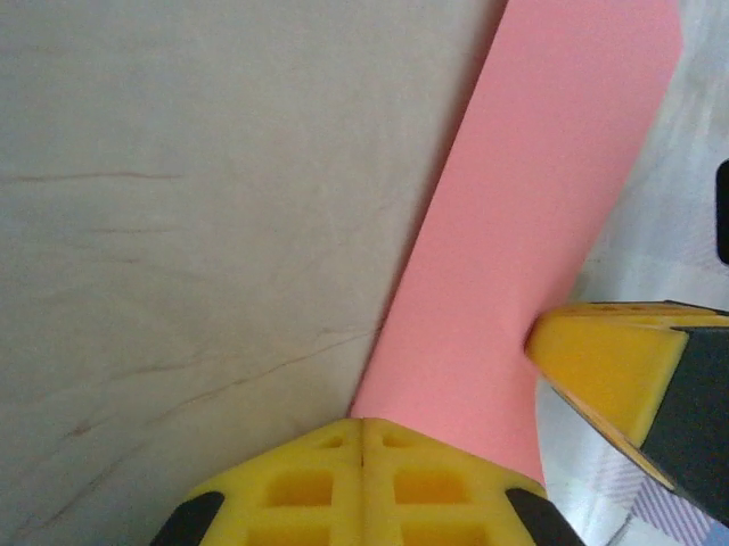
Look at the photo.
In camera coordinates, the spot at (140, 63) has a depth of 0.05 m.
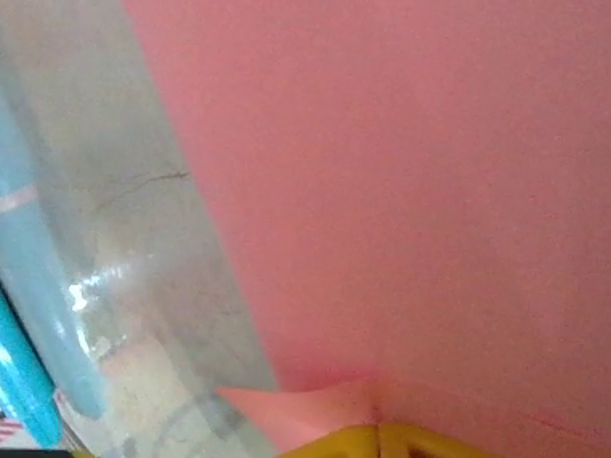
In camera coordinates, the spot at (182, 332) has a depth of 0.15 m.
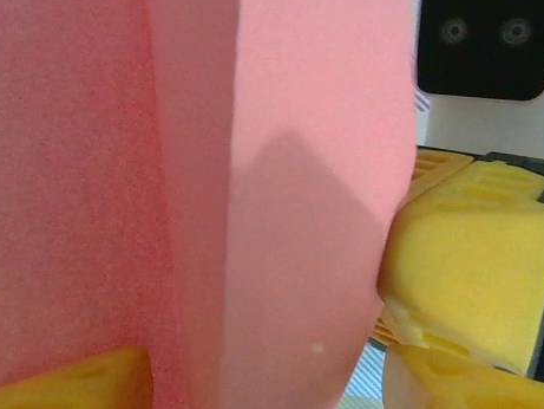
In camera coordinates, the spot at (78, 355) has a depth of 0.09 m.
